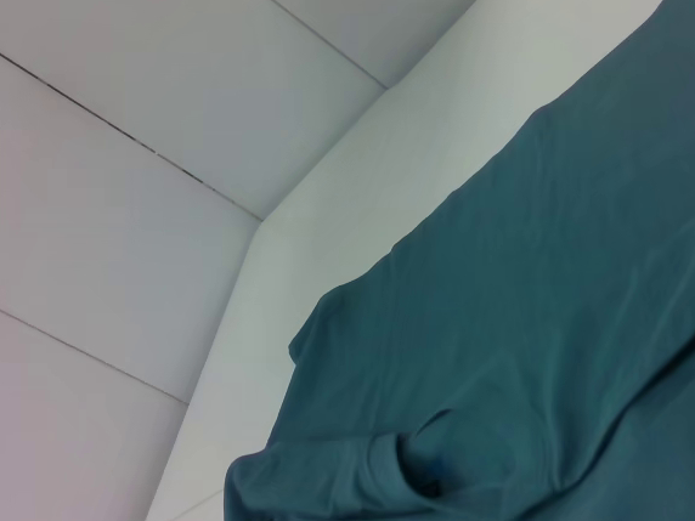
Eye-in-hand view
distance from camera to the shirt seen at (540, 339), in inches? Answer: approx. 17.7 inches
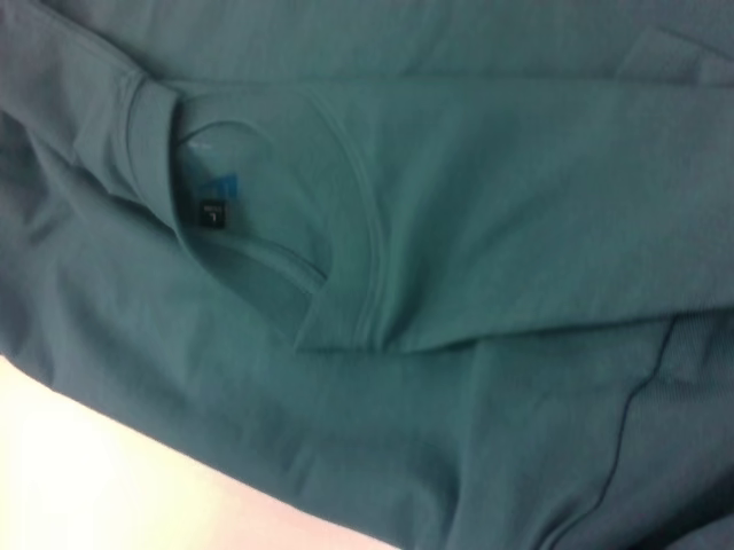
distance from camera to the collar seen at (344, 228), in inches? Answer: approx. 12.1 inches
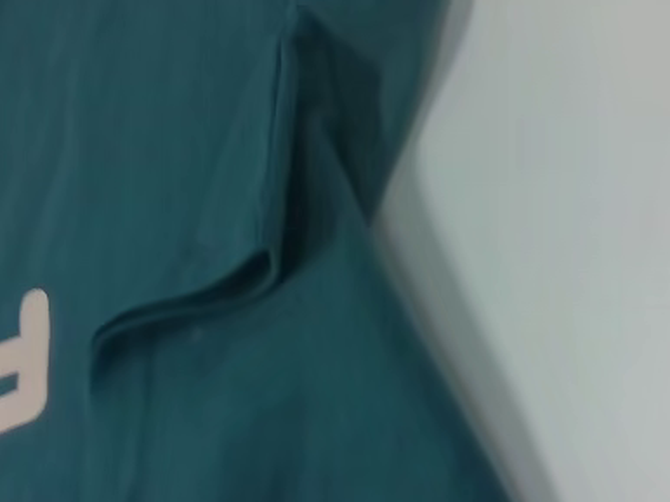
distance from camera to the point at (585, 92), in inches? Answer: approx. 11.2 inches
